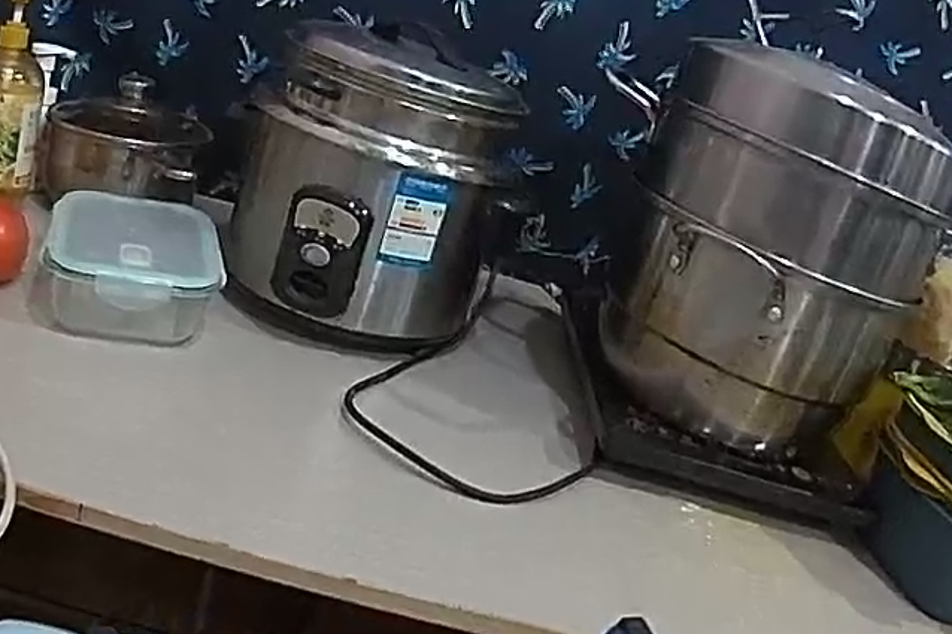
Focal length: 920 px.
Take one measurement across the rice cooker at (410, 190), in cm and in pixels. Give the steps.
Real size ≈ 24.8 cm
Edge pixels: (245, 157), (514, 212)
Size in pixels = √((514 − 245)² + (212 − 157)²) = 275 px
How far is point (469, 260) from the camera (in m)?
0.831
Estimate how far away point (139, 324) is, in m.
0.717
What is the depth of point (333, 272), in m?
0.768
